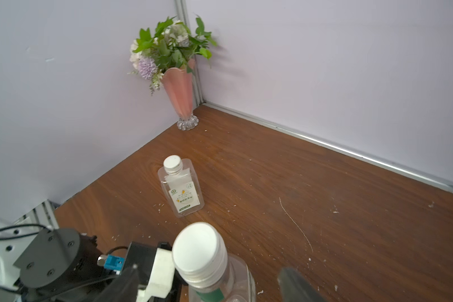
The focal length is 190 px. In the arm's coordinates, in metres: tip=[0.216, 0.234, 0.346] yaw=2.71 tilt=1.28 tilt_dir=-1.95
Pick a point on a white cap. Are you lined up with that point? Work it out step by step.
White cap: pixel (173, 162)
Where the gripper would land if lowered vertically: below the picture
Error right in the picture: about -0.088 m
Error up in the picture: about 0.271 m
Picture right, in the arm's axes = (cos(yaw), sin(yaw)) = (cos(2.71), sin(2.71)) = (-0.908, 0.418)
Picture up, in the arm's axes = (-sin(yaw), cos(yaw)) = (-0.418, -0.908)
Move = error right * picture right + error up * picture up = -0.088 * (-0.908, 0.418) + 0.271 * (-0.418, -0.908) = (-0.033, -0.283) m
New position = tip + move = (0.216, 0.234) + (-0.033, -0.283) = (0.183, -0.049) m
Distance to move = sqrt((-0.033)^2 + (-0.283)^2) = 0.285 m
Lined up (within 0.02 m)? 0.285 >= 0.02, so no
